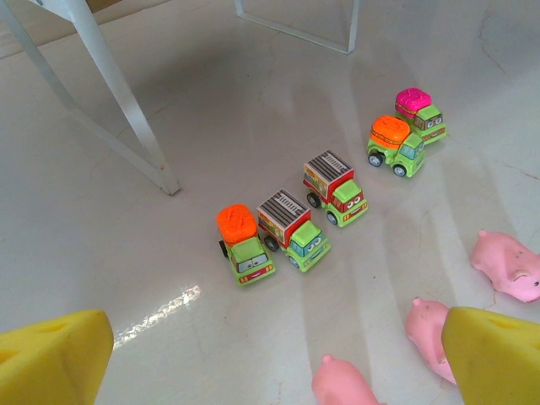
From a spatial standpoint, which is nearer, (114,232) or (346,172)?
(346,172)

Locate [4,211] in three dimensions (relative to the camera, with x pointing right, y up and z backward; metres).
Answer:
(-0.246, -0.009, -0.304)

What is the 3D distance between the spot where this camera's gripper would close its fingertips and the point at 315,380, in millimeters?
109

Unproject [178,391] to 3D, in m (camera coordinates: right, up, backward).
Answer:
(-0.056, -0.115, -0.201)

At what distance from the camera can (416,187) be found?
0.906ft

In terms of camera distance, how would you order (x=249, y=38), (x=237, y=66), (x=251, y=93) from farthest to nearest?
(x=249, y=38) > (x=237, y=66) > (x=251, y=93)

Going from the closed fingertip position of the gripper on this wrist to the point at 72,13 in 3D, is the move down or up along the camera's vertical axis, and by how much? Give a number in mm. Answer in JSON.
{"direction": "up", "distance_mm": 135}

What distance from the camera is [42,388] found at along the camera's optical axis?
69 millimetres

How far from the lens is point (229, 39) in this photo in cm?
46.1

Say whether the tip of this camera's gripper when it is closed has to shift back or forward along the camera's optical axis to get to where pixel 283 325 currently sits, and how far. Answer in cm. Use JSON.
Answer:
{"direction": "forward", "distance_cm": 12.5}

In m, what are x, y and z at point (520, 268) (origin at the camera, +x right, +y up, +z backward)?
(0.153, -0.041, -0.201)

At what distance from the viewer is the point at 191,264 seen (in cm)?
25.3

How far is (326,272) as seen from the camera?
0.783 ft

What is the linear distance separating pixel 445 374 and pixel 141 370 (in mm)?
182

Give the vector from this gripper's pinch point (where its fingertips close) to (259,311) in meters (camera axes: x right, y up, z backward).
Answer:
(-0.009, -0.040, -0.132)

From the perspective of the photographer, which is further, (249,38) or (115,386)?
(249,38)

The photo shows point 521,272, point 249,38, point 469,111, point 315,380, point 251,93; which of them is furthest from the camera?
point 249,38

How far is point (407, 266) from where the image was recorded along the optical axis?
23.6 cm

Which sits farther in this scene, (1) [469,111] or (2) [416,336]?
(1) [469,111]

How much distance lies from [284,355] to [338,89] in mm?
281

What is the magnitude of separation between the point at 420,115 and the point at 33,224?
1.163 feet

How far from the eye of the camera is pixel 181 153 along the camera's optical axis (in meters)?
0.329

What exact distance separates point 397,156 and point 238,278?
0.536 ft

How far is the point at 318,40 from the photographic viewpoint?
1.425ft

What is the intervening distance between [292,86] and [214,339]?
11.11 inches

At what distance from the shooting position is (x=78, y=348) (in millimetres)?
80

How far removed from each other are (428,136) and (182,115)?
0.251m
